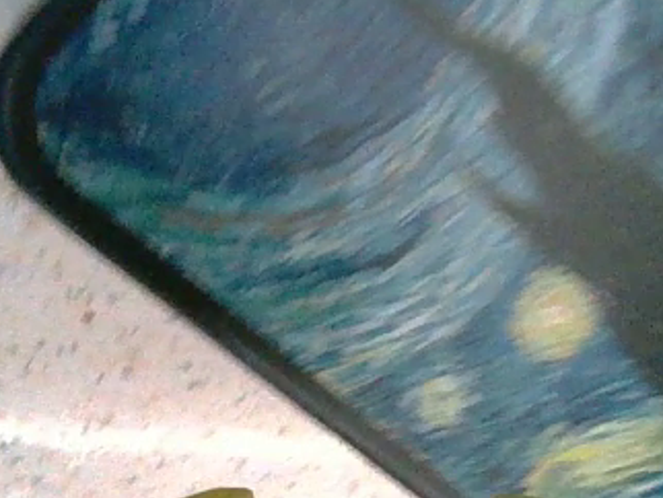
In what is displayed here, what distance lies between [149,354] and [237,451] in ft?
0.128

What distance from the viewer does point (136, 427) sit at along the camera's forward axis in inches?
8.00

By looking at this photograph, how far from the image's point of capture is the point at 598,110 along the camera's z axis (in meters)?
0.116

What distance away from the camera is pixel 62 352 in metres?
0.190

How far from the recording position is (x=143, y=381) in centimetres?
19.9

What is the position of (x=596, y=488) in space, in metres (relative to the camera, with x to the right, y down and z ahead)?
(0.047, 0.043, 0.142)

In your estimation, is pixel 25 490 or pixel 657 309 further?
pixel 25 490

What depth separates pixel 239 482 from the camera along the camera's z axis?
220mm

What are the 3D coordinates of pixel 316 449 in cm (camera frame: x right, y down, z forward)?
(-0.4, 5.6, 22.4)

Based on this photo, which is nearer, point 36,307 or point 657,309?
point 657,309

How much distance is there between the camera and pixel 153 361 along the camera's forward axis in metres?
0.198

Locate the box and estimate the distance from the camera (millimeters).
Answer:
(565,161), 119 millimeters

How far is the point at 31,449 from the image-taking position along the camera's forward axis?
19.6 cm

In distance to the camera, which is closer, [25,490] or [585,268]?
[585,268]

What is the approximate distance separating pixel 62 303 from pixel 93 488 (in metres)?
0.052

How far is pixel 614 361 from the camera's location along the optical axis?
0.437ft

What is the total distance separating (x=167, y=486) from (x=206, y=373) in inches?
1.33

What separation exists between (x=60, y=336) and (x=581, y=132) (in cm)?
12.8
